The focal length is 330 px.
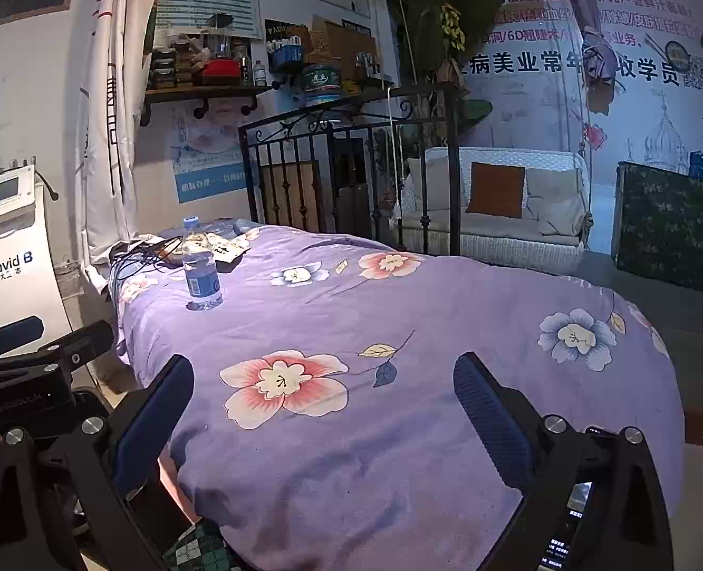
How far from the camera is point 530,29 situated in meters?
1.67

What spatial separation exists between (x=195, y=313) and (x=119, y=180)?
0.81 metres

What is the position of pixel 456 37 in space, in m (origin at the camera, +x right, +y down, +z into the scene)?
(0.764, -1.664, 1.648)

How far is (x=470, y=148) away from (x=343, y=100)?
1097 millimetres

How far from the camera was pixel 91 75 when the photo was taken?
73.3cm

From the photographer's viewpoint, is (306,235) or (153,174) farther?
(153,174)

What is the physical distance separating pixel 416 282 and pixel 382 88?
7.727 feet

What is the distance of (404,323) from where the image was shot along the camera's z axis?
504mm

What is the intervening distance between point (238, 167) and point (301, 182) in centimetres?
50.7

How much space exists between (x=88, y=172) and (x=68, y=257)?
46.9 centimetres

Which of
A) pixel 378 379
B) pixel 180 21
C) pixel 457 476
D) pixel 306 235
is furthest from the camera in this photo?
pixel 180 21

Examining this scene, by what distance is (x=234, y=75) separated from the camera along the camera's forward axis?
1.33 m

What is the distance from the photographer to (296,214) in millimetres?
1591

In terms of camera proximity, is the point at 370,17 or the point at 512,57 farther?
the point at 370,17

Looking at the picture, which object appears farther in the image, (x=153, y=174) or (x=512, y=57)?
(x=512, y=57)

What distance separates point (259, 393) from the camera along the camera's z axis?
1.179ft

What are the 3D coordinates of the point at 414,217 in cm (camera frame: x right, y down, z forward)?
(35.6, -37.8, 177.8)

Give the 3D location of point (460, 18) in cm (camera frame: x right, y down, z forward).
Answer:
(83.2, -188.0, 163.8)

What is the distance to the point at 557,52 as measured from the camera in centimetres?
162.7

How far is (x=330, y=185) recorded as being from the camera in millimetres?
1577

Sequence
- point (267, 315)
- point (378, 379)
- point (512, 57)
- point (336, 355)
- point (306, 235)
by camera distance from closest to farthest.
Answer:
1. point (378, 379)
2. point (336, 355)
3. point (267, 315)
4. point (306, 235)
5. point (512, 57)

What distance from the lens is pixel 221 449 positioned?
0.933ft

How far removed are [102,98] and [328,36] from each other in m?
1.63
